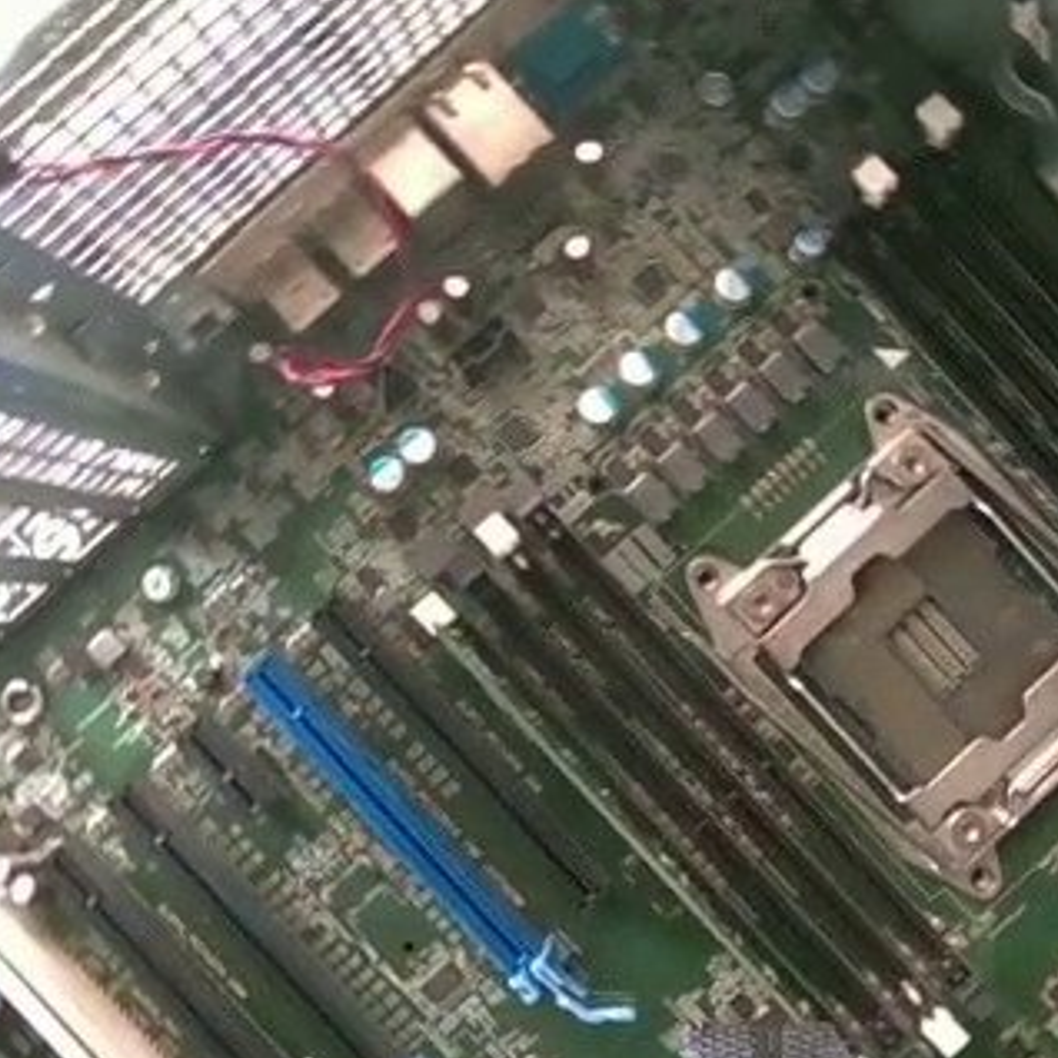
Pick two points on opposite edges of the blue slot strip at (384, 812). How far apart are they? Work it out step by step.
Actual size ≈ 10.9 cm
Endpoints: (247, 675), (595, 1023)
Size in pixels = sqrt((595 - 247)^2 + (1023 - 675)^2) = 492 px
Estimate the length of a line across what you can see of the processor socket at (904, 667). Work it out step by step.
Actual size ≈ 7.6 cm
Endpoints: (816, 750), (1053, 530)
Size in pixels = sqrt((1053 - 816)^2 + (750 - 530)^2) = 323 px
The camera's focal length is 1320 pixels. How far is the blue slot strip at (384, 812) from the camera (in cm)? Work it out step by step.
Distance from the camera = focal length * actual size / size in pixels = 1320 * 10.9 / 492 = 29.2 cm
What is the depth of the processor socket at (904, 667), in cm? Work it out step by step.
Distance from the camera = focal length * actual size / size in pixels = 1320 * 7.6 / 323 = 31.1 cm
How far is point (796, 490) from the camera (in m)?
0.307
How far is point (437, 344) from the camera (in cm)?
30.4
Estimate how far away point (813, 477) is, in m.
0.307
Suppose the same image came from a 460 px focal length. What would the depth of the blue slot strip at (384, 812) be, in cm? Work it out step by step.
Distance from the camera = focal length * actual size / size in pixels = 460 * 10.9 / 492 = 10.2 cm
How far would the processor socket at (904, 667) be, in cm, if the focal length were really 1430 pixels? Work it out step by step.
Distance from the camera = focal length * actual size / size in pixels = 1430 * 7.6 / 323 = 33.6 cm
